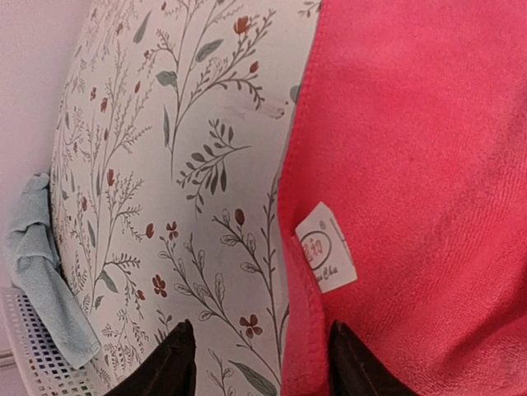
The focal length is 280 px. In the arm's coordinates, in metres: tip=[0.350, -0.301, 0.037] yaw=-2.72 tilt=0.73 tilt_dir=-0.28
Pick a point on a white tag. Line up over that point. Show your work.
White tag: pixel (326, 252)
Where the gripper would land: (290, 316)
Error right in the image ≈ 0.013 m
Error up in the image ≈ 0.028 m
Image right, in the arm's axes = (cos(yaw), sin(yaw)) = (cos(-2.72), sin(-2.72)) = (-0.912, -0.409)
Image up, in the arm's axes = (-sin(yaw), cos(yaw)) = (0.409, -0.912)
Move = error right × image right + error up × image up = 0.013 × (-0.912, -0.409) + 0.028 × (0.409, -0.912) = (0.000, -0.031) m
Target = tip + move = (0.350, -0.301) + (0.000, -0.031) = (0.350, -0.332) m
Distance to move = √(0.000² + (-0.031)²) = 0.031 m
Lined up already (within 0.02 m)? 0.031 ≥ 0.02, so no
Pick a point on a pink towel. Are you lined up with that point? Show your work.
Pink towel: pixel (408, 139)
Where the gripper would land: (290, 316)
Error right in the image ≈ 0.046 m
Error up in the image ≈ 0.071 m
Image right, in the arm's axes = (cos(yaw), sin(yaw)) = (cos(-2.72), sin(-2.72)) = (-0.912, -0.409)
Image up, in the arm's axes = (-sin(yaw), cos(yaw)) = (0.409, -0.912)
Move = error right × image right + error up × image up = 0.046 × (-0.912, -0.409) + 0.071 × (0.409, -0.912) = (-0.013, -0.084) m
Target = tip + move = (0.350, -0.301) + (-0.013, -0.084) = (0.337, -0.385) m
Distance to move = √((-0.013)² + (-0.084)²) = 0.085 m
Lined up (within 0.02 m)? 0.085 ≥ 0.02, so no
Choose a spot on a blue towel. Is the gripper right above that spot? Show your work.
Blue towel: pixel (31, 256)
Where the gripper would land: (290, 316)
Error right in the image ≈ -0.354 m
Error up in the image ≈ -0.027 m (measured in the arm's xy plane; from this camera angle, the point appears above the landing spot)
Image right, in the arm's axes = (cos(yaw), sin(yaw)) = (cos(-2.72), sin(-2.72)) = (-0.912, -0.409)
Image up, in the arm's axes = (-sin(yaw), cos(yaw)) = (0.409, -0.912)
Move = error right × image right + error up × image up = -0.354 × (-0.912, -0.409) + (-0.027) × (0.409, -0.912) = (0.312, 0.169) m
Target = tip + move = (0.350, -0.301) + (0.312, 0.169) = (0.662, -0.132) m
Distance to move = √(0.312² + 0.169²) = 0.355 m
Lined up (within 0.02 m)? 0.355 ≥ 0.02, so no
